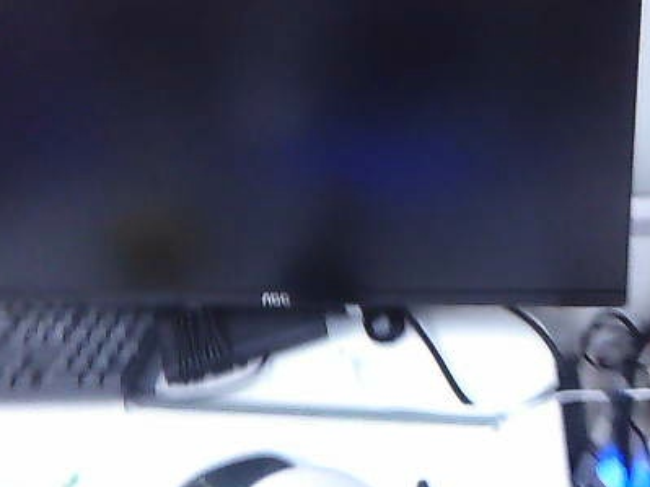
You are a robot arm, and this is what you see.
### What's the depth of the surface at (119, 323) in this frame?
About 72 centimetres.

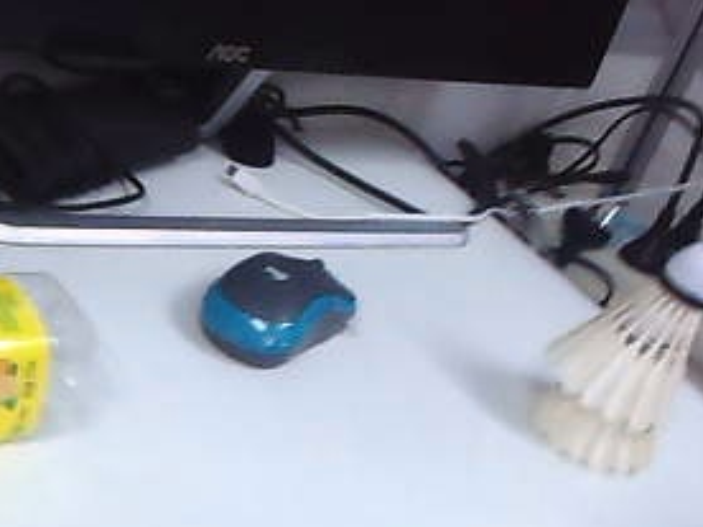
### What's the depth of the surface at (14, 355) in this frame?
About 42 centimetres.

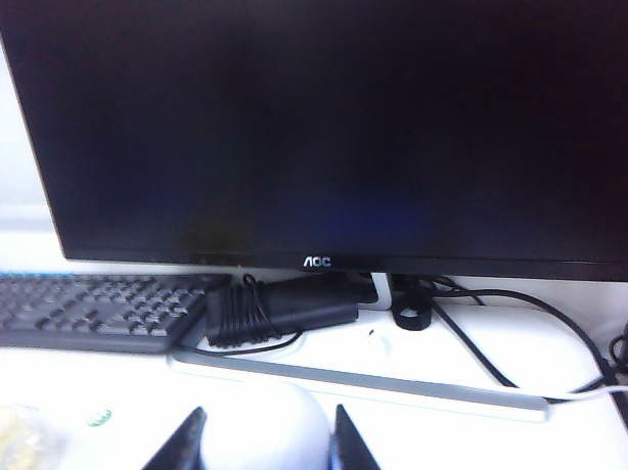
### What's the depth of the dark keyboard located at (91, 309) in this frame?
About 49 centimetres.

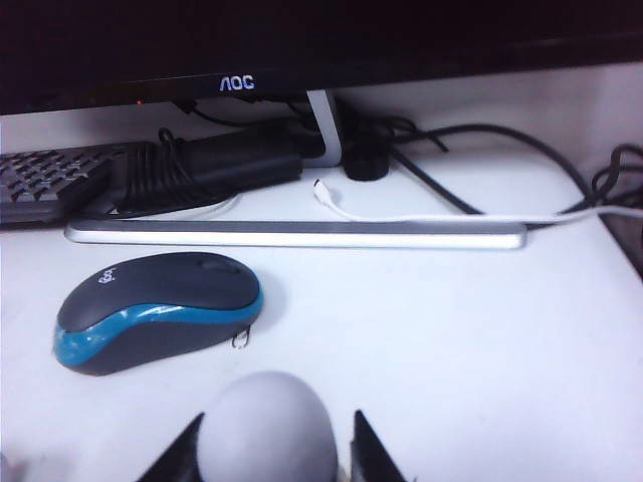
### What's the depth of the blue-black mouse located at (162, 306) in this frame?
About 20 centimetres.

